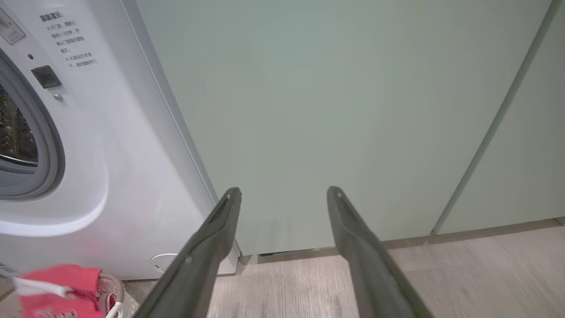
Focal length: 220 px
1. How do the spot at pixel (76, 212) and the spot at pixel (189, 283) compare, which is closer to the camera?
the spot at pixel (189, 283)
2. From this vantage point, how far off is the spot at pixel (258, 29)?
roughly 21.0 centimeters
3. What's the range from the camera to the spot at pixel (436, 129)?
roughly 30.2 centimeters
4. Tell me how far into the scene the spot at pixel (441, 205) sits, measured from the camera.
roughly 42.0 centimeters
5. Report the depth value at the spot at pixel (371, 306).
roughly 6.0 centimeters
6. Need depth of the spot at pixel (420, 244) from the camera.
roughly 57.3 centimeters
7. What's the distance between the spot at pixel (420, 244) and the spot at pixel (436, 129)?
roughly 39.6 centimeters
